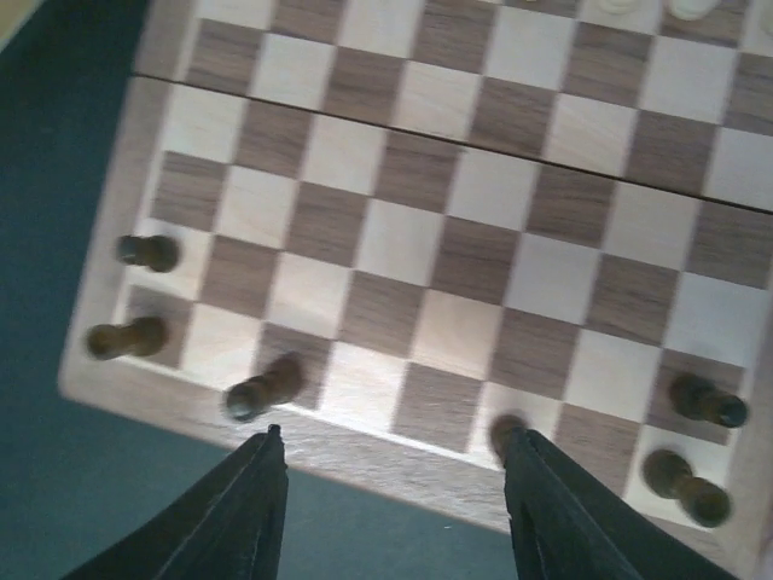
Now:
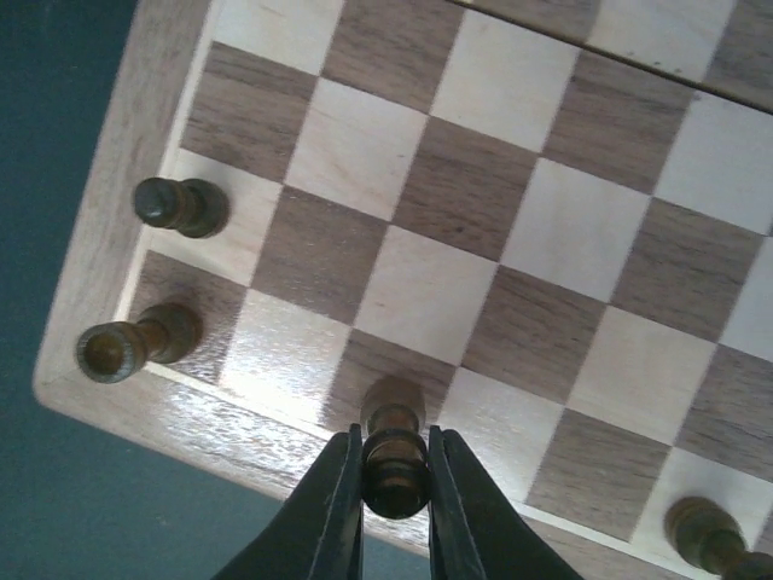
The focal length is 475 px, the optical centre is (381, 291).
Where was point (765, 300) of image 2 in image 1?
[528, 274]
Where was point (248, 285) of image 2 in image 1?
[195, 300]
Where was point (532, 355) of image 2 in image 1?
[381, 327]
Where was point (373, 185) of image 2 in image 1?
[269, 227]
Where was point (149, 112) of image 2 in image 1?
[128, 197]
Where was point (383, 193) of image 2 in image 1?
[275, 232]
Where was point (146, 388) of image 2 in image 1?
[133, 376]
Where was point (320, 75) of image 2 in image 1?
[232, 163]
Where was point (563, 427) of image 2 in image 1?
[408, 375]
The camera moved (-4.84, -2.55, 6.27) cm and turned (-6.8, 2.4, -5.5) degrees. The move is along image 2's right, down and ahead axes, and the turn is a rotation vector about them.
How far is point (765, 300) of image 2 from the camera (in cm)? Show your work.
In image 1: (528, 274)
Lens distortion: small
Corrected for the turn = (528, 274) rotated by (6.8, -2.4, 5.5) degrees = (511, 231)
Shift in x = 511 - 765 = -254 px
Pixels from centre = 511 - 381 = 130 px
Depth = (focal length × move right - pixels from centre × move ahead) / shift = (475 × (-4.84) - 130 × 6.27) / (-254) = (-2299 - 815.1) / (-254) = -3114.1 / (-254) = 12.3 cm
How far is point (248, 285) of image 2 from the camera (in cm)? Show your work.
In image 1: (195, 300)
Lens distortion: small
Corrected for the turn = (195, 300) rotated by (6.8, -2.4, 5.5) degrees = (173, 224)
Shift in x = 173 - 248 = -75 px
Pixels from centre = 173 - 381 = -208 px
Depth = (focal length × move right - pixels from centre × move ahead) / shift = (475 × (-4.84) - (-208) × 6.27) / (-75) = (-2299 - (-1304.16)) / (-75) = -994.84 / (-75) = 13.3 cm
